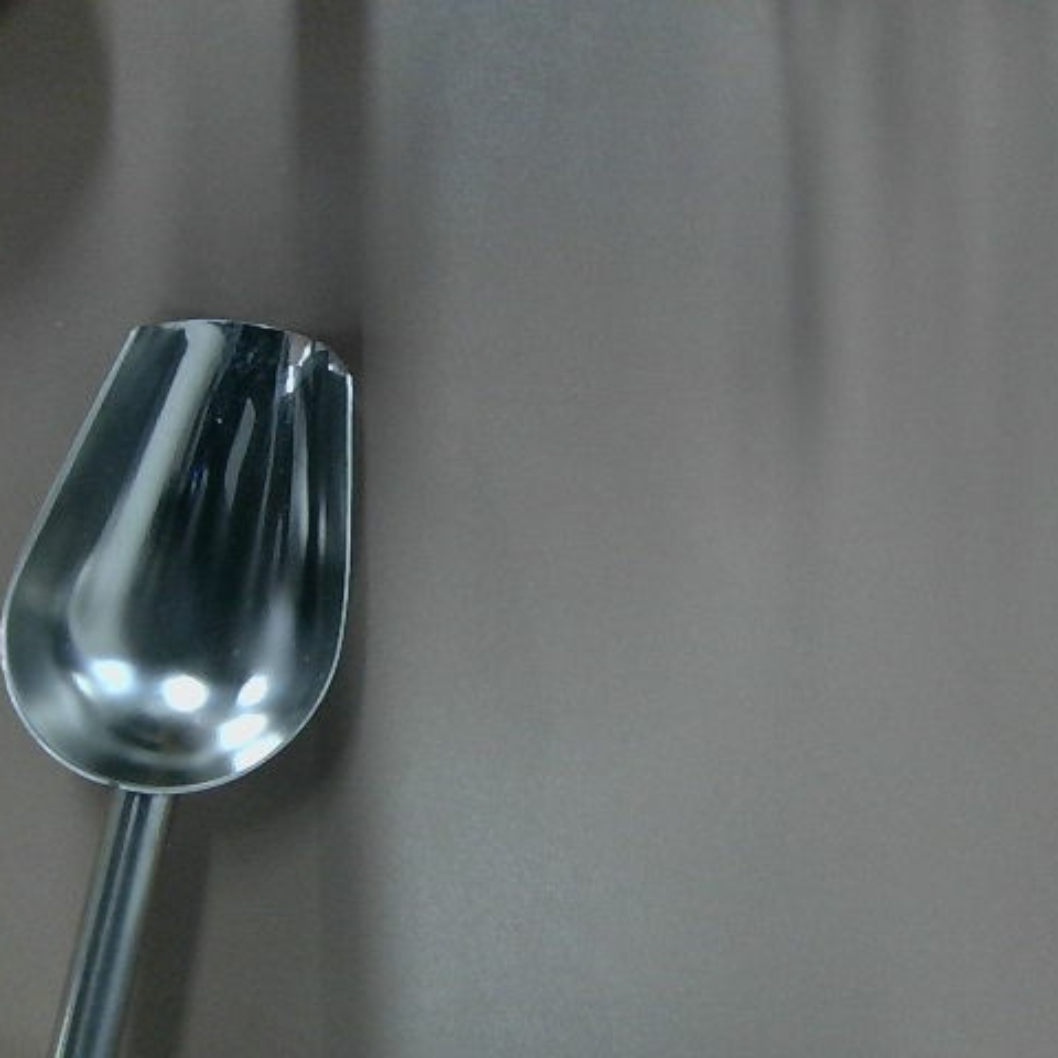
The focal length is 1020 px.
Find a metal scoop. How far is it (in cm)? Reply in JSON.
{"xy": [184, 574], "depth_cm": 29.0}
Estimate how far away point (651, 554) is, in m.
0.339
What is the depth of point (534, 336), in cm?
33.5
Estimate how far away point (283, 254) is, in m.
0.330
